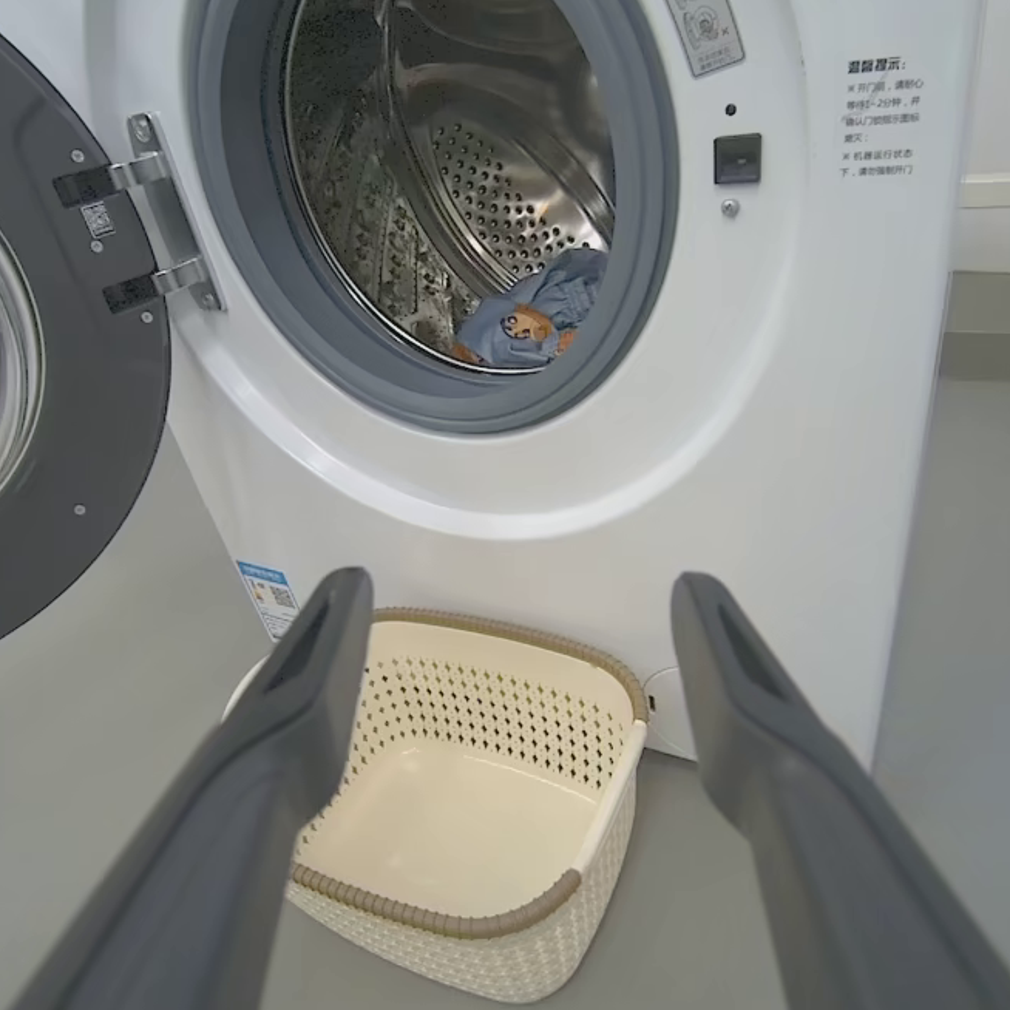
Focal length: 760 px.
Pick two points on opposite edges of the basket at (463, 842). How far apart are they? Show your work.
True size ~ 22.1 cm
Edges: (418, 972), (536, 634)
Size in the image = sqrt((536 - 418)**2 + (972 - 634)**2) = 358 px
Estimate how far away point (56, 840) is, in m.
0.621
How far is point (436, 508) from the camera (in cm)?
55.6
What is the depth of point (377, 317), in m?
0.577
